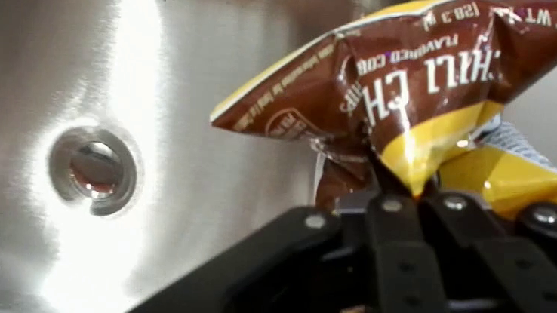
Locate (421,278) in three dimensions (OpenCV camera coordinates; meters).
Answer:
(0.024, 0.020, 0.093)

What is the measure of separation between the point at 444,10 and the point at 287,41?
0.712 feet

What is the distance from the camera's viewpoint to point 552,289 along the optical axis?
0.292 feet

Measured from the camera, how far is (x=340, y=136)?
0.15 m

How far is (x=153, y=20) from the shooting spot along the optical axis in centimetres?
36.8

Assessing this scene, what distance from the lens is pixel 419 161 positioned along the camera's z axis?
13.7cm

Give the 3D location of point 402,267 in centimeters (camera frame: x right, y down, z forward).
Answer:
(2.2, 1.9, 9.7)

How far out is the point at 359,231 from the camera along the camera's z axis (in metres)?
0.12

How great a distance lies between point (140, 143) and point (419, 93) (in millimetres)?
290

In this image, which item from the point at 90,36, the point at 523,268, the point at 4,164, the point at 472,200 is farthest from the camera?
the point at 4,164

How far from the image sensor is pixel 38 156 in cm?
41.6

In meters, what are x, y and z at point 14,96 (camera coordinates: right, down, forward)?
(-0.193, -0.045, 0.406)

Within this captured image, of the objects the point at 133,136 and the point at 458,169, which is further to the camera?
the point at 133,136

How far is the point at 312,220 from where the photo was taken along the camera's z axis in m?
0.12

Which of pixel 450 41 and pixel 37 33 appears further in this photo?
pixel 37 33

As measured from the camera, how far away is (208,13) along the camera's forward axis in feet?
1.17

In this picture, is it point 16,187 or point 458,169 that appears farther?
point 16,187

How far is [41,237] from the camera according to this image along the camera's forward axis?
0.43 metres

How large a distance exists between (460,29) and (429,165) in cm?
3.5

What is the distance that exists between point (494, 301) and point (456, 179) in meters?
0.06

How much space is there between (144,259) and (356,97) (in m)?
0.31

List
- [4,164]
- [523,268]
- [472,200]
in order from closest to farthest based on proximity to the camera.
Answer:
[523,268]
[472,200]
[4,164]

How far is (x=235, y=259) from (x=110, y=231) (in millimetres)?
332
